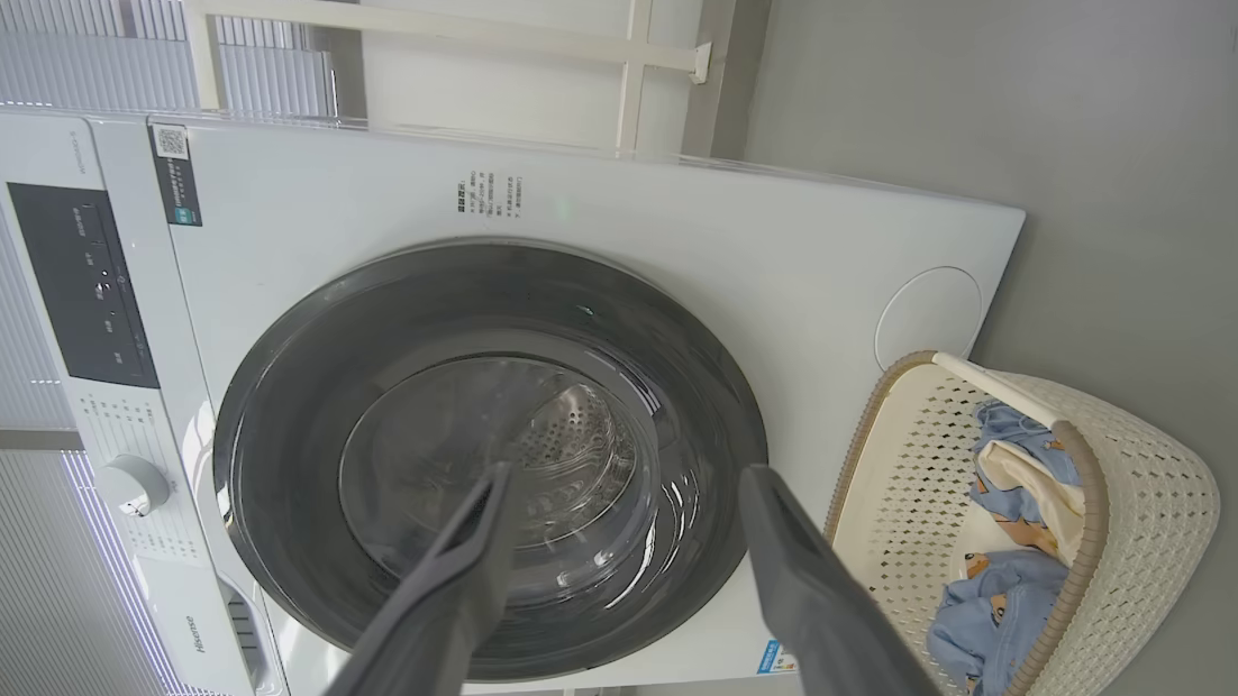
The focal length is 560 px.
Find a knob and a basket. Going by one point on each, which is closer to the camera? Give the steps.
Knob: pixel (134, 490), depth ≈ 46.0 cm
Basket: pixel (1152, 495), depth ≈ 31.0 cm
Depths: 31.0 < 46.0
Closer to the camera: basket
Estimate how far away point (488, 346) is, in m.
0.429
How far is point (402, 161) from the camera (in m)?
0.377
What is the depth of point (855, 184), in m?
0.441
